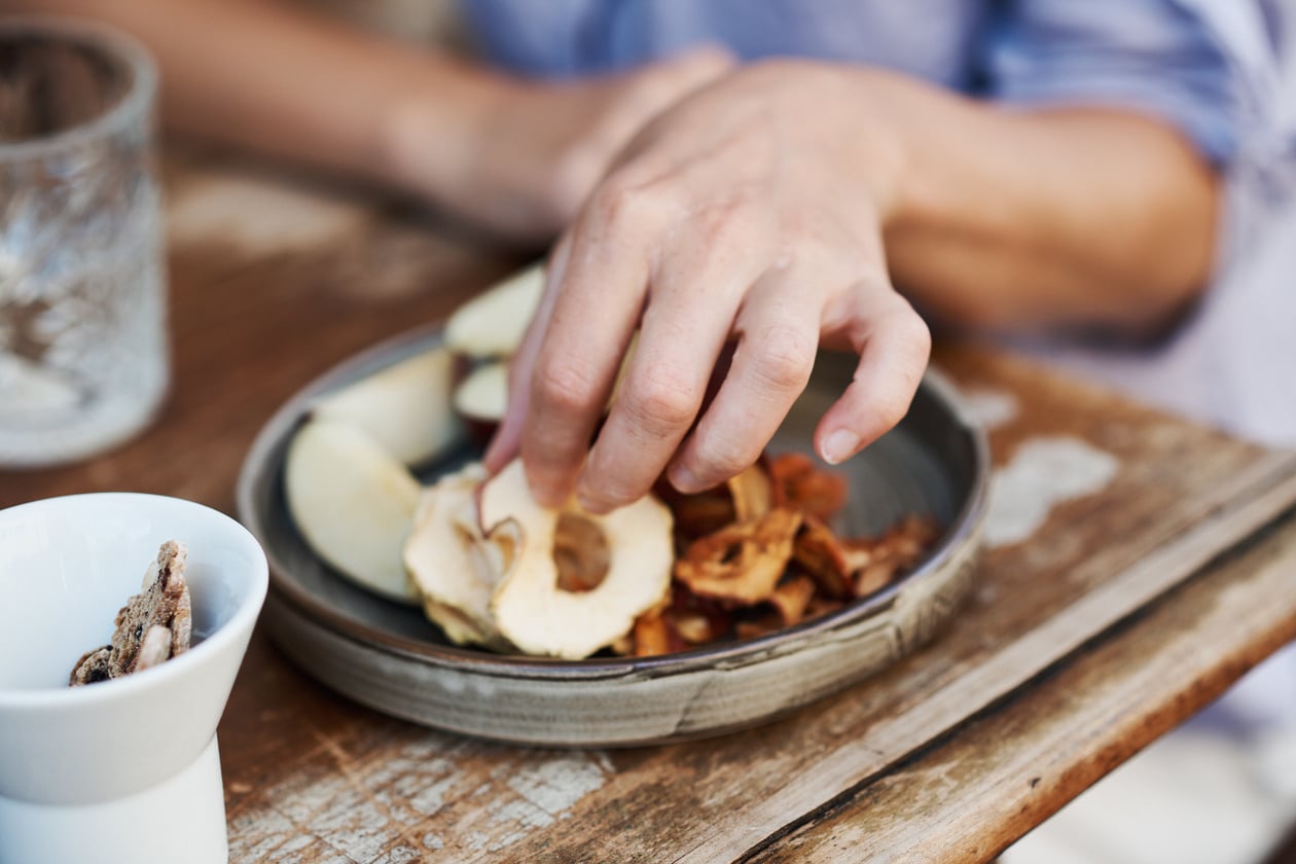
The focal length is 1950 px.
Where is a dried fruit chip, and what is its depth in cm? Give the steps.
Pixel: (742, 559)
Endpoints: (686, 584), (800, 525)
Size in pixels = √((800 − 686)² + (584 − 525)²) = 128 px
True size ≈ 3.6 cm
Distance from the camera = focal length × true size / size in pixels = 1950 × 3.6 / 128 = 54.8 cm
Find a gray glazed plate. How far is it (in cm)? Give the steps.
Pixel: (633, 688)
Endpoints: (275, 636), (975, 559)
Size in pixels = √((975 − 275)² + (636 − 559)²) = 704 px
True size ≈ 18.9 cm
Distance from the camera = focal length × true size / size in pixels = 1950 × 18.9 / 704 = 52.4 cm
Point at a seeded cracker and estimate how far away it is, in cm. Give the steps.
Pixel: (145, 623)
Endpoints: (76, 685), (187, 552)
Size in pixels = √((187 − 76)² + (685 − 552)²) = 173 px
True size ≈ 3.9 cm
Distance from the camera = focal length × true size / size in pixels = 1950 × 3.9 / 173 = 44.0 cm
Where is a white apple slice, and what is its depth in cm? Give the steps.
Pixel: (539, 572)
Endpoints: (482, 525), (669, 587)
Size in pixels = √((669 − 482)² + (587 − 525)²) = 197 px
True size ≈ 5.3 cm
Distance from the camera = focal length × true size / size in pixels = 1950 × 5.3 / 197 = 52.5 cm
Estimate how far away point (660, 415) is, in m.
0.506
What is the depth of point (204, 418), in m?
0.692
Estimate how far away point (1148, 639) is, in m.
0.569
